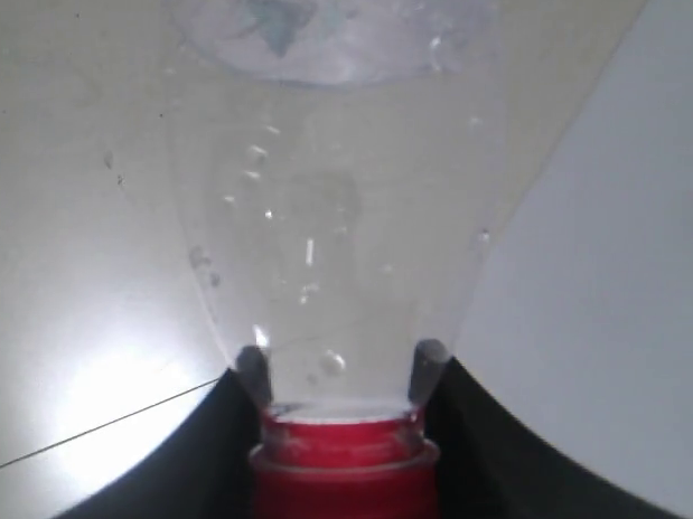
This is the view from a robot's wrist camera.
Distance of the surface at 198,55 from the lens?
about 25 centimeters
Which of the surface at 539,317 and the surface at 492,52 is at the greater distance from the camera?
the surface at 539,317
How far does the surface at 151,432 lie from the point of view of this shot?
about 57 centimeters
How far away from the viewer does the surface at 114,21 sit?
about 22 centimeters
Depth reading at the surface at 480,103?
about 38 centimeters
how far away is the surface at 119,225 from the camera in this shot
about 32 centimeters
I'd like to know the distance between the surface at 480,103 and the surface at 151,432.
about 45 centimeters
